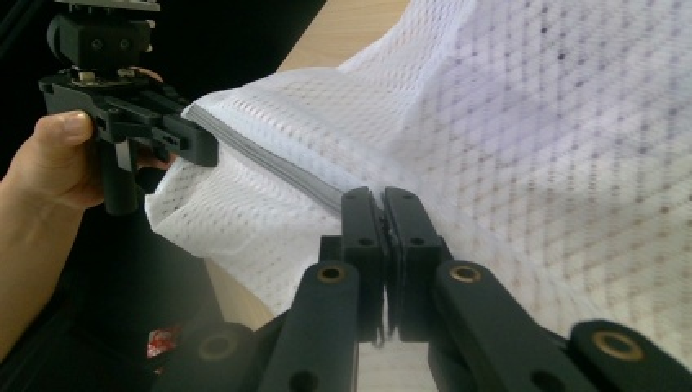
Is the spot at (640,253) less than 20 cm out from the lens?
Yep.
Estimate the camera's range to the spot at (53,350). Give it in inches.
About 14.1 in.
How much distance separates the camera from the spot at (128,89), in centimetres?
About 25.2 cm.
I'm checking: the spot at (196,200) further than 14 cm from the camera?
Yep.
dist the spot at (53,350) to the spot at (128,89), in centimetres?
About 29.2 cm.
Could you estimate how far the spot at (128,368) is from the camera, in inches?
About 17.1 in.
